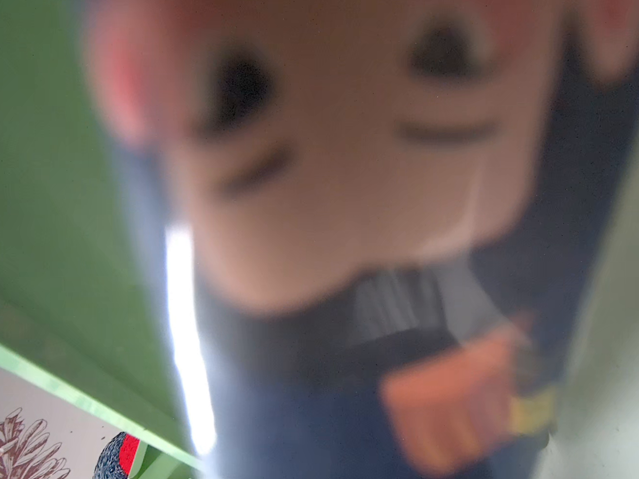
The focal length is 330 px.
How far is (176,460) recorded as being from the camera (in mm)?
311

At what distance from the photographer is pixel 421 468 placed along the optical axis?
0.10 m

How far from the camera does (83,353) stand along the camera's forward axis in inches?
5.50

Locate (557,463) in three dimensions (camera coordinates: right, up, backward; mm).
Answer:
(206, -183, -256)

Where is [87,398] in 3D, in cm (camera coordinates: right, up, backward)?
(-8.5, -5.6, -14.1)

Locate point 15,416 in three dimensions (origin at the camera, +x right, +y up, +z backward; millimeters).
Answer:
(-581, -322, -755)

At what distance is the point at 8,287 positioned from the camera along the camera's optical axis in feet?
0.39

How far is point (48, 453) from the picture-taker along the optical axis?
2.304 ft

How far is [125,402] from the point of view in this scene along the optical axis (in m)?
0.16

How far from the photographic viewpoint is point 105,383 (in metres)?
0.15

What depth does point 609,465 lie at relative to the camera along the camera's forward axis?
19.3cm

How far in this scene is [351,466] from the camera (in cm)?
7.1
